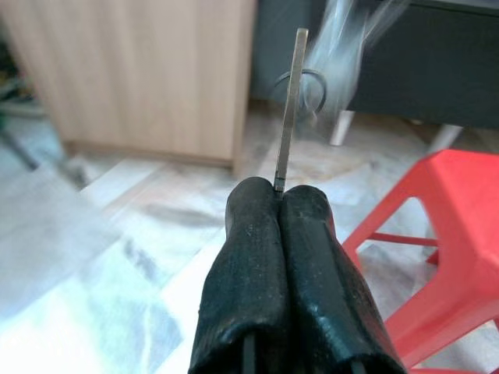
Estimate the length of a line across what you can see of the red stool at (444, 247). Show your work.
True size: about 25.5 cm
Opposite edges: (407, 174), (483, 323)
Size in pixels = sqrt((483 - 407)^2 + (323 - 174)^2) = 167 px
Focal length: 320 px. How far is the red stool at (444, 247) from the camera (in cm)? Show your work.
Depth = focal length * true size / size in pixels = 320 * 25.5 / 167 = 48.9 cm
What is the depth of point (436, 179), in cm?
49.9
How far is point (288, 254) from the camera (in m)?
0.068
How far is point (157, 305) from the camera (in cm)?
73.9
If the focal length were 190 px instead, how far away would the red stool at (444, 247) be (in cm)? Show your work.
Depth = focal length * true size / size in pixels = 190 * 25.5 / 167 = 29.0 cm
